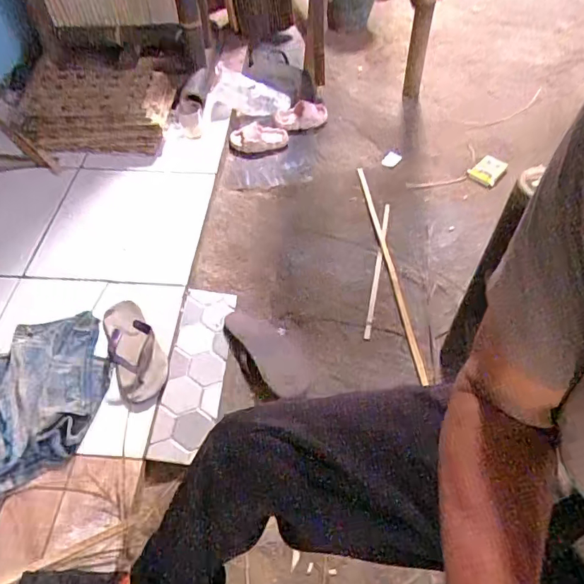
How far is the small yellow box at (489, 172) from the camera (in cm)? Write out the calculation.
Edges: (467, 169), (495, 184)
True size ≈ 9.3 cm
Size in pixels = sqrt((495 - 467)^2 + (184 - 169)^2) = 32 px
Focal length ≈ 480 px
Distance from the camera = focal length * true size / size in pixels = 480 * 9.3 / 32 = 139.5 cm
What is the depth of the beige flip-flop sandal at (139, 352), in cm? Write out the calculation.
Edges: (120, 301), (149, 400)
True size ≈ 21.7 cm
Size in pixels = sqrt((149 - 120)^2 + (400 - 301)^2) = 103 px
Distance from the camera = focal length * true size / size in pixels = 480 * 21.7 / 103 = 101.1 cm
